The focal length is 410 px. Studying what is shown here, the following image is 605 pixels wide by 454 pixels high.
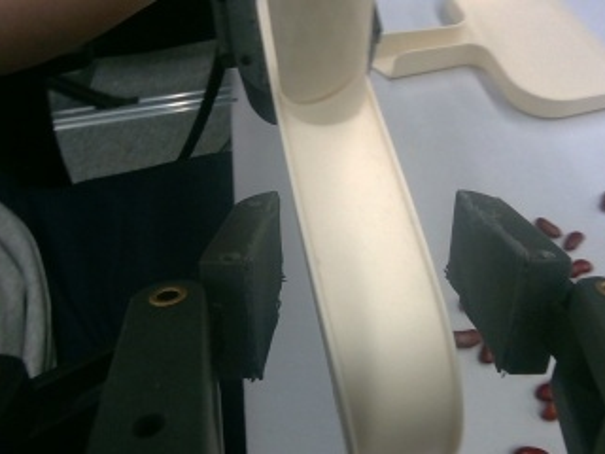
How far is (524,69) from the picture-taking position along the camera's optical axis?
11.68 inches

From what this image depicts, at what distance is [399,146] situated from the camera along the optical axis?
0.269 m

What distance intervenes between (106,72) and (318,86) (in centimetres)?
148.3

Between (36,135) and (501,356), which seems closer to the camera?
(501,356)

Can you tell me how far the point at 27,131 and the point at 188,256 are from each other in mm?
229

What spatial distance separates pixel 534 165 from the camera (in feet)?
0.818

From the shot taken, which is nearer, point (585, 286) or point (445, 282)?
point (585, 286)

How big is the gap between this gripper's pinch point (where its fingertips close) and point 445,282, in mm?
120

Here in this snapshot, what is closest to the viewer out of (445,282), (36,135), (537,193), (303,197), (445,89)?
(303,197)

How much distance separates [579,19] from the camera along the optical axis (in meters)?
0.324

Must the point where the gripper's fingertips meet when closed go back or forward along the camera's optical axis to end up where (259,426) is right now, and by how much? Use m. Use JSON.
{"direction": "forward", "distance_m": 0.075}

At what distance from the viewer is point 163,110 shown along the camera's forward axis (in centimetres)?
125.8

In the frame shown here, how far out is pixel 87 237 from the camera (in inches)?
14.29

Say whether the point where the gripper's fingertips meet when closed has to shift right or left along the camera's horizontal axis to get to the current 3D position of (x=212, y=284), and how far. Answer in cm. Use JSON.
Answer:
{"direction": "left", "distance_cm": 3.5}

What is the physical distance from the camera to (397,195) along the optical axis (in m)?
0.085

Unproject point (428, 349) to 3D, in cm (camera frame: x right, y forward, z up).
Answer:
(2.2, 6.9, -2.1)

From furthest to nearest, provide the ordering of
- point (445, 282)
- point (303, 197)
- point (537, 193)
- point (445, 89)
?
point (445, 89) > point (537, 193) > point (445, 282) > point (303, 197)

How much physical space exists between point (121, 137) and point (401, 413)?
1301 millimetres

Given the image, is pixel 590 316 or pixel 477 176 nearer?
pixel 590 316

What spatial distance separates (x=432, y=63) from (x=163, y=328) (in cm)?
29.3

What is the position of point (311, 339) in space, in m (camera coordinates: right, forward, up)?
(0.005, 0.206, -0.056)

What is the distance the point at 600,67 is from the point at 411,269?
12.60 inches

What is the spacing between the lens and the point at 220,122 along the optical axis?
3.483 ft

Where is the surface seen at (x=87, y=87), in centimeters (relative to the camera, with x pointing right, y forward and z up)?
(-65.9, 132.6, 43.0)

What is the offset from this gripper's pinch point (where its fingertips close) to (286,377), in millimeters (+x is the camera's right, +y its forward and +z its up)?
(-26, 86, -65)

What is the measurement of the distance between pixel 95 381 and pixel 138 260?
11.84 inches

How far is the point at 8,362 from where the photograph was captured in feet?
0.211
